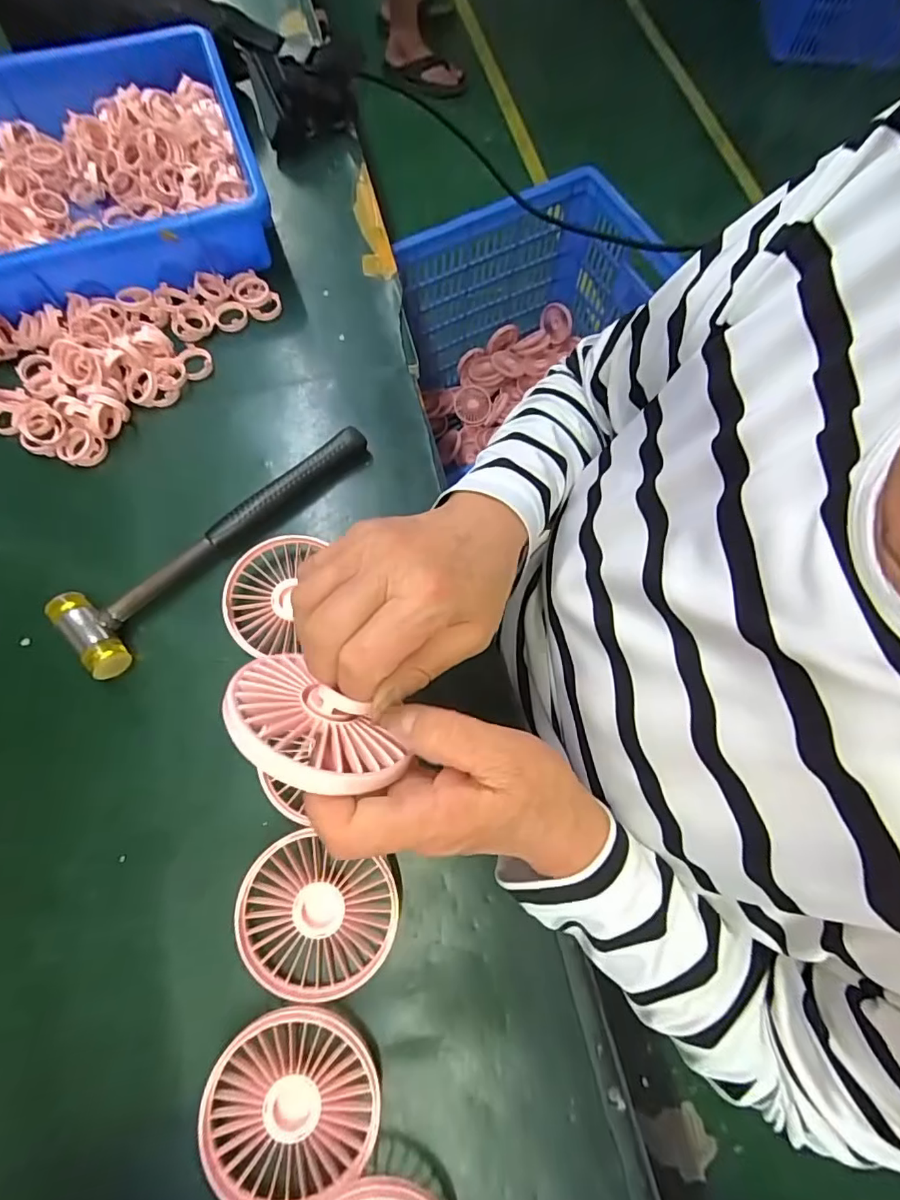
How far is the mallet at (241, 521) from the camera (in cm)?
36.6
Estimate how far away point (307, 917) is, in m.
0.284
